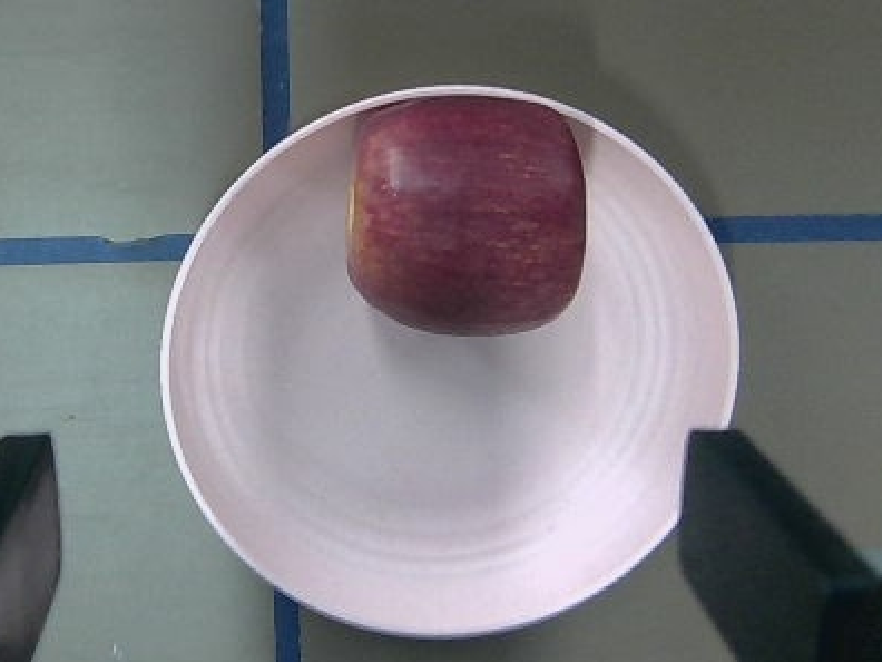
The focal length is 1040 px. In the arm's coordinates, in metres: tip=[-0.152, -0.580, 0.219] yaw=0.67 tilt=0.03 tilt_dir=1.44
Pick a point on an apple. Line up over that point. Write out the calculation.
Apple: pixel (468, 181)
Spot straight below the gripper: (326, 212)
Gap right in the image ≈ 0.038 m
Gap up in the image ≈ 0.021 m
Image right, in the arm's axes = (cos(yaw), sin(yaw)) = (cos(0.67), sin(0.67)) = (0.784, 0.621)
Image up, in the arm's axes = (-sin(yaw), cos(yaw)) = (-0.621, 0.784)
Move = gap right · image right + gap up · image up = 0.038 · (0.784, 0.621) + 0.021 · (-0.621, 0.784) = (0.017, 0.040) m
Goal = tip + move = (-0.152, -0.580) + (0.017, 0.040) = (-0.135, -0.540) m
Distance to move = √(0.017² + 0.040²) = 0.043 m
Lined up to begin with (within 0.02 m)? 0.043 ≥ 0.02, so no
